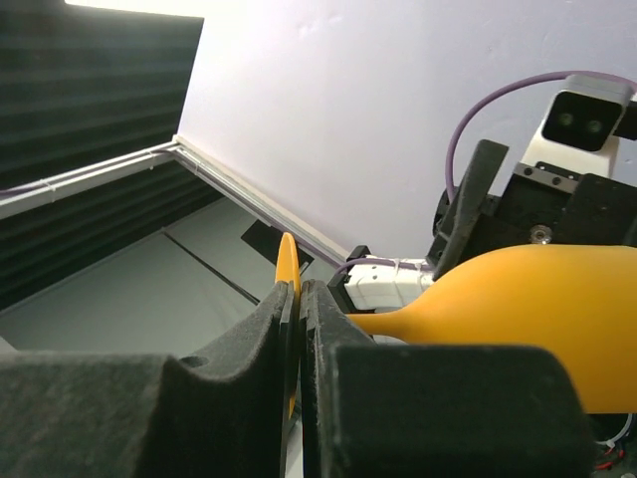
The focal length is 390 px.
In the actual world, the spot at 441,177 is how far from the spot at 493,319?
Just about 62.0 cm.
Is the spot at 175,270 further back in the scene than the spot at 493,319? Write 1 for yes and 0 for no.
1
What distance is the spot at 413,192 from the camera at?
I'd estimate 77.7 cm.
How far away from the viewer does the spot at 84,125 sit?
The camera is 233.4 cm from the spot at 84,125.
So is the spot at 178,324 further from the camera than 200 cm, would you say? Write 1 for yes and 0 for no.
1
